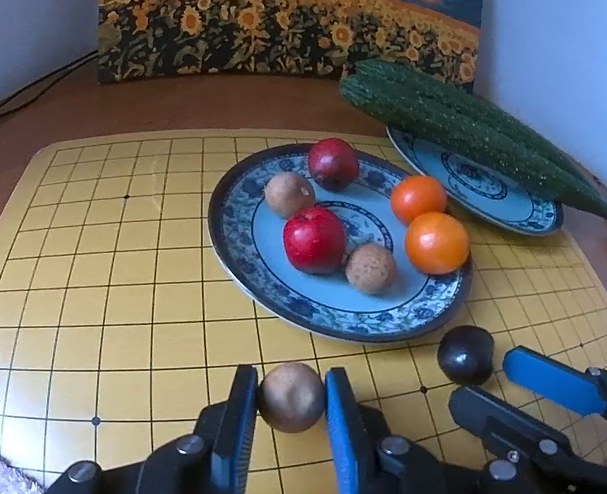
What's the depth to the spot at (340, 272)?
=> 0.178 m.
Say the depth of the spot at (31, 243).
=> 0.161 m.
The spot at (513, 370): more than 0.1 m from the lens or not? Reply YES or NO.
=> YES.
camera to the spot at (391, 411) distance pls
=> 0.136 m.
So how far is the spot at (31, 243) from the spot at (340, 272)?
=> 0.175 m.
